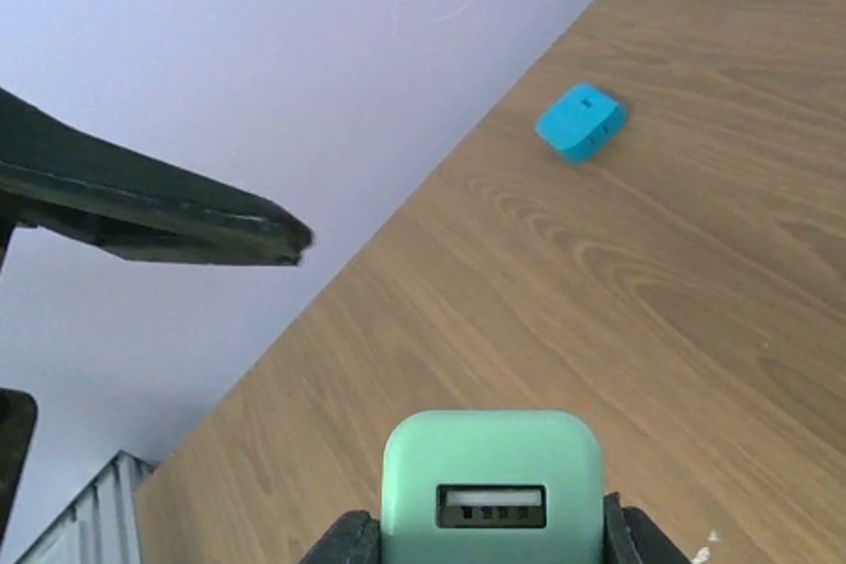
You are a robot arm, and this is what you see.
Does the blue block at (584,118) need to be pushed right or left to be horizontally centred in the photo?
left
Is the blue block at (584,118) over 3 cm wide? True or false?
True.
